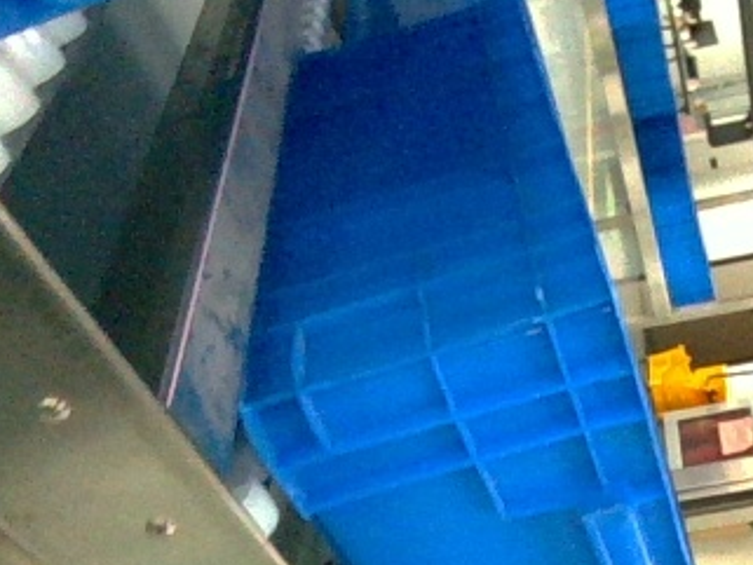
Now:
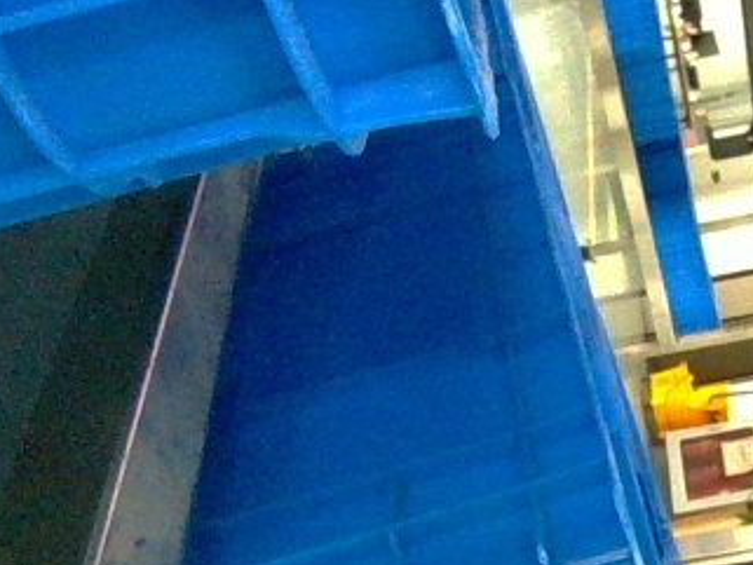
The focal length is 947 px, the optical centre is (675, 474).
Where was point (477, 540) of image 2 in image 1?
[488, 293]
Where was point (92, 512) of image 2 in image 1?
[192, 244]
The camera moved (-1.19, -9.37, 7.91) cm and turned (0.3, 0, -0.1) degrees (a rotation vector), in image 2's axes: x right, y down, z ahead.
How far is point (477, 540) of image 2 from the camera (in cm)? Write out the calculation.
Match in image 1: (488, 293)
Lens distortion: small
Corrected for the turn = (488, 293) rotated by (-0.3, 0, 0.1) degrees = (488, 298)
Disparity in y = 298 − 540 = -242 px
Pixels from centre = 298 − 474 = -176 px
Depth = (focal length × move down − pixels from centre × move ahead) ÷ disparity = (947 × (-9.37) − (-176) × 7.91) ÷ (-242) = (-8873.39 − (-1392.16)) ÷ (-242) = -7481.23 ÷ (-242) = 30.9 cm
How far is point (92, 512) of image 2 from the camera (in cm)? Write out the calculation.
Match in image 1: (192, 244)
Lens distortion: small
Corrected for the turn = (192, 244) rotated by (-0.3, 0, 0.1) degrees = (193, 248)
Disparity in y = 248 − 512 = -264 px
Pixels from centre = 248 − 474 = -226 px
Depth = (focal length × move down − pixels from centre × move ahead) ÷ disparity = (947 × (-9.37) − (-226) × 7.91) ÷ (-264) = (-8873.39 − (-1787.66)) ÷ (-264) = -7085.73 ÷ (-264) = 26.8 cm
